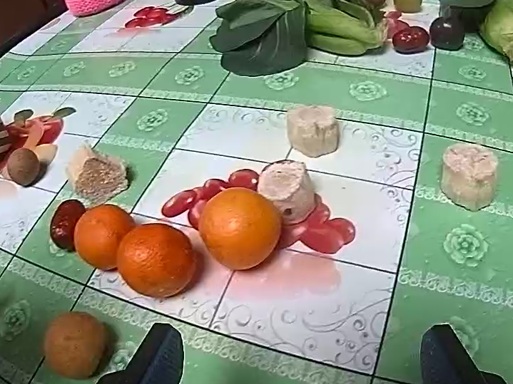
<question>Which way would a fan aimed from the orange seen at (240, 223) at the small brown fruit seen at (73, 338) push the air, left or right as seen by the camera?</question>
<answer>left</answer>
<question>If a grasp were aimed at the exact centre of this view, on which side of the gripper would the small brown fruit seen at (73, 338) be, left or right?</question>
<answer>left</answer>
